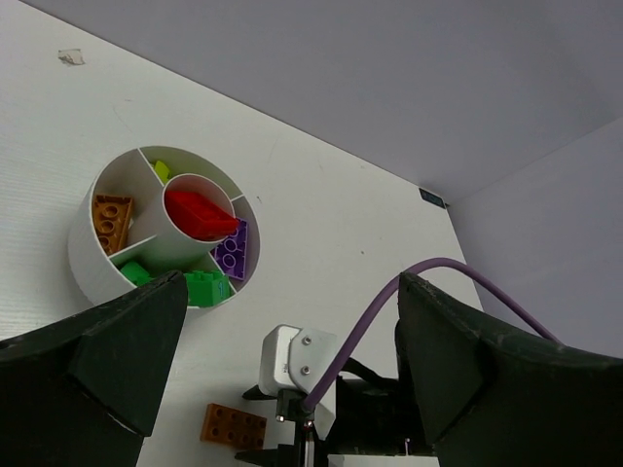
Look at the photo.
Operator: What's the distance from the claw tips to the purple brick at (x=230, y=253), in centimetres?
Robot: Roughly 20.7cm.
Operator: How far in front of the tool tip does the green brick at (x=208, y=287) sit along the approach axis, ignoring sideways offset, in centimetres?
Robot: 7.0cm along the approach axis.
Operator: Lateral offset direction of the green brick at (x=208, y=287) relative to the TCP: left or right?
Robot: Should be left.
